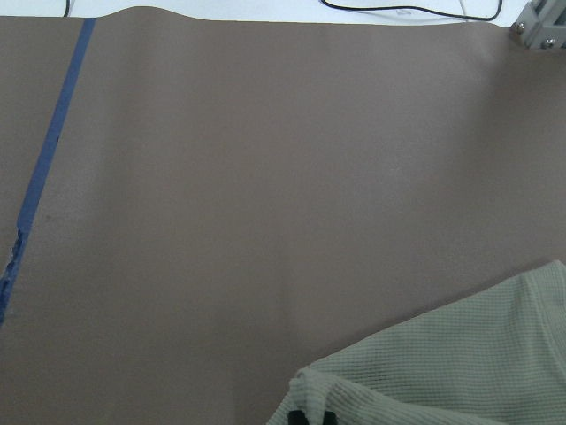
Identify the one closer to the camera: the point at (189,233) or the point at (288,85). point at (189,233)
Report the depth value at the point at (107,336). Answer in cm. Just the number. 22.7
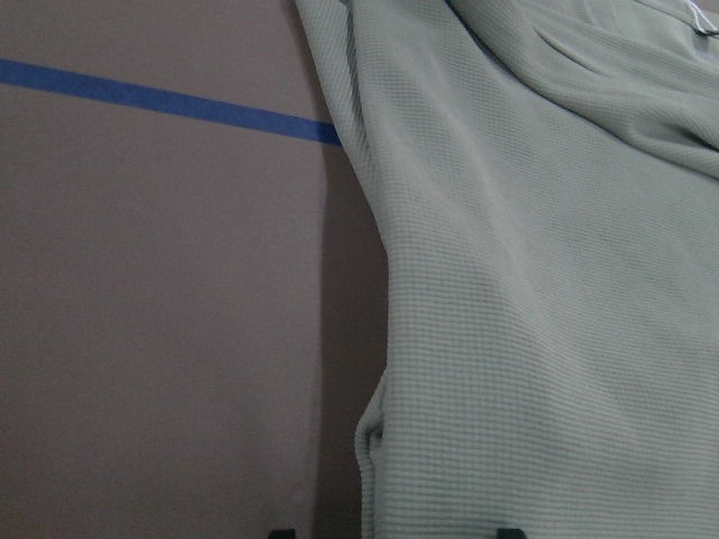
Identify the one closer to the camera: the point at (205,276) or the point at (586,200). point at (205,276)
Report the depth value at the point at (78,419). Answer in cm. Just the number. 14.7
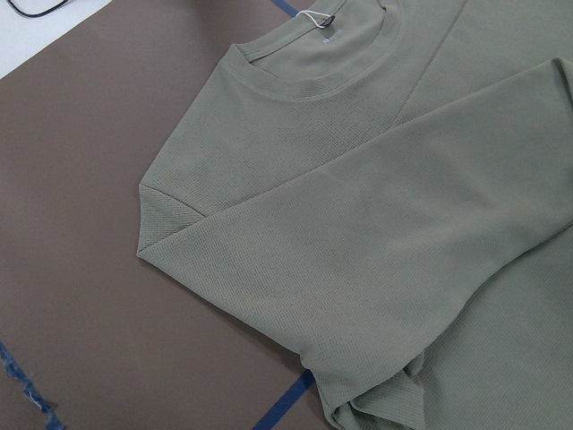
Identify the one closer to the camera: the point at (491,63) or the point at (196,339). point at (196,339)
Report the depth value at the point at (173,98). Answer in cm. Just the number. 39.5
